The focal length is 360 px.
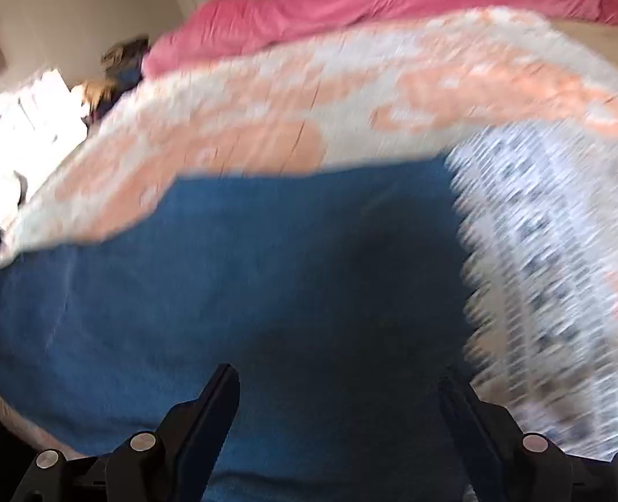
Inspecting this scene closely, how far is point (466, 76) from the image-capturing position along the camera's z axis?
0.332 m

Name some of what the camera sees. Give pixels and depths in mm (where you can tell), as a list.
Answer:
- white lace hem [534,260]
- pants [255,306]: 186 mm

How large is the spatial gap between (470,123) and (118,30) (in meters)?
2.893

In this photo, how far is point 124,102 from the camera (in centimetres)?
78.8

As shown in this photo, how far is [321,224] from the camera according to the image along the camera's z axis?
21.3cm

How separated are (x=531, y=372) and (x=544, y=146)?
0.142 metres

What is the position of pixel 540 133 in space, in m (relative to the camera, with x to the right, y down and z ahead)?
(0.143, -0.078, 0.181)

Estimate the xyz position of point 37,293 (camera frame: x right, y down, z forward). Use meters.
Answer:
(-0.279, 0.035, 0.284)

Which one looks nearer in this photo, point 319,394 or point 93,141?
point 319,394

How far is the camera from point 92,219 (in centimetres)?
39.2

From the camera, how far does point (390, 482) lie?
0.108 m

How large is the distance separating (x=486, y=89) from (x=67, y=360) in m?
0.441

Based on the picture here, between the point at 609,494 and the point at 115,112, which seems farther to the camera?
the point at 115,112

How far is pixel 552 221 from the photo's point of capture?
0.470ft

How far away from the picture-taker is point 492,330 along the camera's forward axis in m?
0.125

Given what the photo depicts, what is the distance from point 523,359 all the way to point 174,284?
0.669ft

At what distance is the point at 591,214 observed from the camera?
15.0 cm

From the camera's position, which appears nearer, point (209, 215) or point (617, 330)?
point (617, 330)
